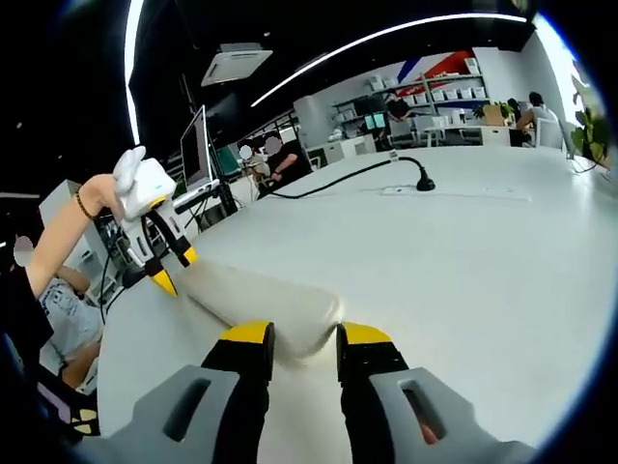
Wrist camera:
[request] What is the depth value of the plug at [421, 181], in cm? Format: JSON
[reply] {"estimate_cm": 31.9}
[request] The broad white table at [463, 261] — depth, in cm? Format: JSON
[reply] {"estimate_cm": 15.0}
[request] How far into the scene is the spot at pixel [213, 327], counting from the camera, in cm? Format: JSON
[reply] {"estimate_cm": 17.9}
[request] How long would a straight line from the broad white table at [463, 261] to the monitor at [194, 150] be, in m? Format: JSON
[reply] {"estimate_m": 0.756}
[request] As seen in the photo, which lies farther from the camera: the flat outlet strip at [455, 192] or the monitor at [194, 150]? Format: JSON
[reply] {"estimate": "monitor"}
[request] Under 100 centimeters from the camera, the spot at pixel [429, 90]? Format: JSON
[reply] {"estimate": false}
